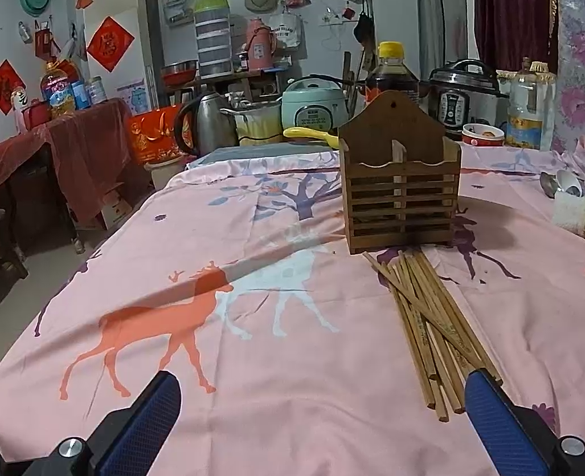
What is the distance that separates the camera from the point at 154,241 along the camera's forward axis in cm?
54.4

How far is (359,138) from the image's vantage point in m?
0.438

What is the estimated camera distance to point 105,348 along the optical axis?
33.1 centimetres

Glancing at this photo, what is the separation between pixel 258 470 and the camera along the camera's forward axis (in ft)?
0.670

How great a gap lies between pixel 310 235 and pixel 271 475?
0.334m

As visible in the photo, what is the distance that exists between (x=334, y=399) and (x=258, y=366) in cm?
7.7

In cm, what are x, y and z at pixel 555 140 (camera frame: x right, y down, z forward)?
(71.9, -29.7, 74.9)

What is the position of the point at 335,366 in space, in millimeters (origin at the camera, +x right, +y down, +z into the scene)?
(36, 111, 288)

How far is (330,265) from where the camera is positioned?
1.394 feet

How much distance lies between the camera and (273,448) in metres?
0.221

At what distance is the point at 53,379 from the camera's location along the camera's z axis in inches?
11.39

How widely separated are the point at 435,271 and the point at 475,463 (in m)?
0.239

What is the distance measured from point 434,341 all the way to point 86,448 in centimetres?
29.9

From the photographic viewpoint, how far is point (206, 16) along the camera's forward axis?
6.371ft

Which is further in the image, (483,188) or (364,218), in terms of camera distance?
(483,188)

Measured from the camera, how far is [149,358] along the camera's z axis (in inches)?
12.45

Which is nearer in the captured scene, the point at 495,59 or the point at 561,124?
the point at 561,124

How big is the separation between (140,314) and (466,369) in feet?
1.143

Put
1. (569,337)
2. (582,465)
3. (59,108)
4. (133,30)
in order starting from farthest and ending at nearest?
(133,30), (59,108), (569,337), (582,465)

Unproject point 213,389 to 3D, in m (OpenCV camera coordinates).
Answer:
(-0.071, 0.129, 0.278)

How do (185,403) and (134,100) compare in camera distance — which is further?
(134,100)

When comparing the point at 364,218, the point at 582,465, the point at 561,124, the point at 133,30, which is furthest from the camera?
the point at 133,30

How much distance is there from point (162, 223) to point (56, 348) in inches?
12.42
